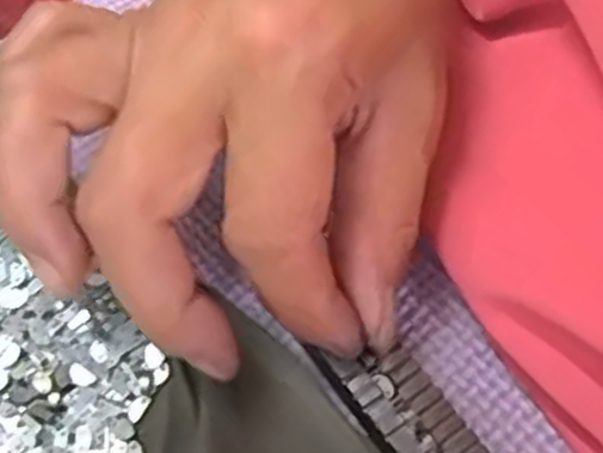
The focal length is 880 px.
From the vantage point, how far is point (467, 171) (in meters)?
0.229

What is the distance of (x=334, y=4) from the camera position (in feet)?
0.588

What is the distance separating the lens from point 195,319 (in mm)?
189

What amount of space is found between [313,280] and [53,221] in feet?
0.185

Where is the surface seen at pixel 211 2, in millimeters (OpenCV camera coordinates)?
(-19, -48, 185)

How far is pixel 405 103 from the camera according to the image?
0.205 meters

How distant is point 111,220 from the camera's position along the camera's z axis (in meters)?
0.175

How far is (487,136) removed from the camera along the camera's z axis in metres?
0.232

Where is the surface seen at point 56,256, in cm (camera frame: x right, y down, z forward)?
(-5.2, 0.6, 18.4)

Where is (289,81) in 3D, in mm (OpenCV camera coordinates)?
(-2, -29, 174)

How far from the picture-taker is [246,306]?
0.231 meters

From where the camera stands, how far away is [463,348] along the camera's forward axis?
0.758 feet

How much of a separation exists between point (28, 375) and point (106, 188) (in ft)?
0.196

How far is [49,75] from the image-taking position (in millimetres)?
176

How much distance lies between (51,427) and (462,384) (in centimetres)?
10.0
